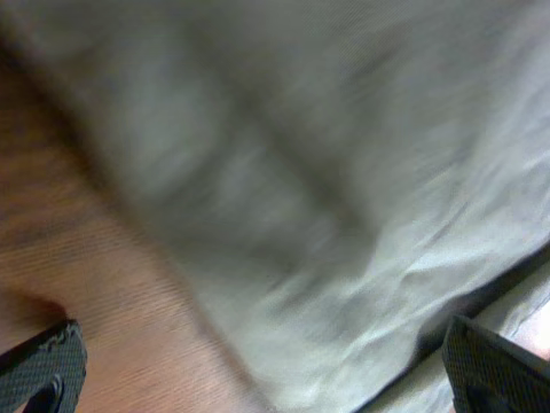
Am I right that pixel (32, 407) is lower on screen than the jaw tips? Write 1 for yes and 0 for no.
1
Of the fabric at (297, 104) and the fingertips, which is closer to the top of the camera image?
The fabric at (297, 104)
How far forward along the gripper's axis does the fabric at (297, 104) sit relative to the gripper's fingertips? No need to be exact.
Approximately 37 millimetres
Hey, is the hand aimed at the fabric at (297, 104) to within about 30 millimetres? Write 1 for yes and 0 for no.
0
